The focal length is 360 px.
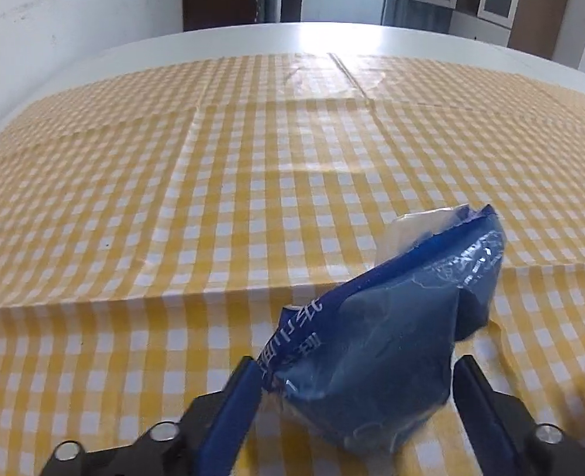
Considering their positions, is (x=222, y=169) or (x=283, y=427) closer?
(x=283, y=427)

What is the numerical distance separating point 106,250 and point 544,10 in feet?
8.620

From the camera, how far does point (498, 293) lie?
175 mm

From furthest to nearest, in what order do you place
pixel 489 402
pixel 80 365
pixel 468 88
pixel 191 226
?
pixel 468 88, pixel 191 226, pixel 80 365, pixel 489 402

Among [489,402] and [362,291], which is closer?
[489,402]

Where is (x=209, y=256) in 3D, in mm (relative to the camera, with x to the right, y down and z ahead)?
(-49, 10, 210)

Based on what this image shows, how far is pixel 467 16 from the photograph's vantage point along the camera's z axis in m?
2.153

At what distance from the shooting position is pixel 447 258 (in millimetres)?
94

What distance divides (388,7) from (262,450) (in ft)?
10.981

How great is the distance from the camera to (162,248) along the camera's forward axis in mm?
216

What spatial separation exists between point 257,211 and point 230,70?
1.159 ft

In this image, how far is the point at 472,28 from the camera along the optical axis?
2.125 meters

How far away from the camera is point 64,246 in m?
0.223

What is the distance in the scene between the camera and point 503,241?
0.324ft

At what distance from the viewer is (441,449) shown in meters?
0.121

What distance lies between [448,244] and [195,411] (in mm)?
85

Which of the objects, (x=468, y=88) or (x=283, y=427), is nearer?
(x=283, y=427)

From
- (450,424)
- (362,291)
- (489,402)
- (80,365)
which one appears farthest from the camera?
(80,365)

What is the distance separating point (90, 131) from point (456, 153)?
401mm

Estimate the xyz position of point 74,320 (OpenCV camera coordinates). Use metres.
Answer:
(-0.124, 0.041, 0.170)

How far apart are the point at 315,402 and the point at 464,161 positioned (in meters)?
0.270

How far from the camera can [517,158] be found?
0.303 m

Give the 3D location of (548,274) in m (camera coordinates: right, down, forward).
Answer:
(0.157, 0.020, 0.181)
